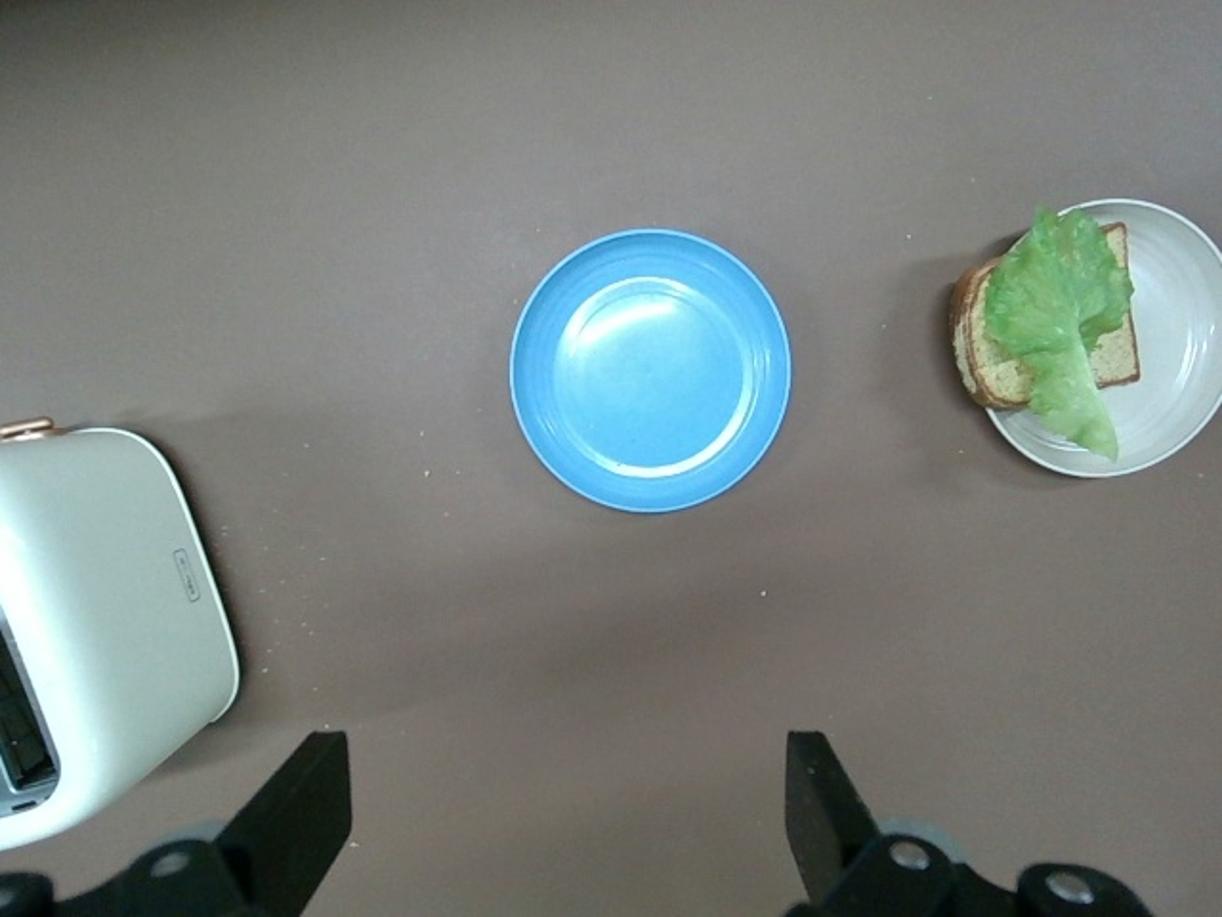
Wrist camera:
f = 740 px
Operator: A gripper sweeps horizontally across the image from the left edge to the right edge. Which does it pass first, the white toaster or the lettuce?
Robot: the white toaster
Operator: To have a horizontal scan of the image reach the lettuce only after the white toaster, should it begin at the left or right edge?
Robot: left
